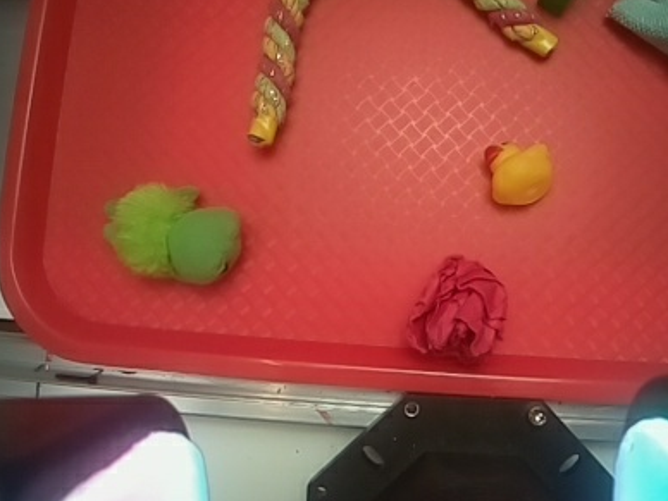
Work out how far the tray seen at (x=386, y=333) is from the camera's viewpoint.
Seen from the camera, the tray seen at (x=386, y=333) lies at a depth of 11.2 inches.
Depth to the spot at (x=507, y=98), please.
The scene depth at the spot at (x=507, y=98) is 11.1 inches.
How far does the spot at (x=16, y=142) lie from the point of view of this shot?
The spot at (x=16, y=142) is at a depth of 11.7 inches.
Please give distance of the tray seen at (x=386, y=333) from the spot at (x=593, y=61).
The estimated distance from the spot at (x=593, y=61) to the tray seen at (x=386, y=333) is 7.0 inches.
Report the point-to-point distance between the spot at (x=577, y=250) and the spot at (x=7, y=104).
Taking depth into account, the spot at (x=577, y=250) and the spot at (x=7, y=104) are 12.4 inches apart.
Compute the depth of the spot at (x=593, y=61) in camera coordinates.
The image puts the spot at (x=593, y=61) at a depth of 10.9 inches.
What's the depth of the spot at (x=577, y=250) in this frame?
From the look of it, the spot at (x=577, y=250) is 10.8 inches from the camera.
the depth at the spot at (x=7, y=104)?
Measured from the camera, the spot at (x=7, y=104) is 12.5 inches away.
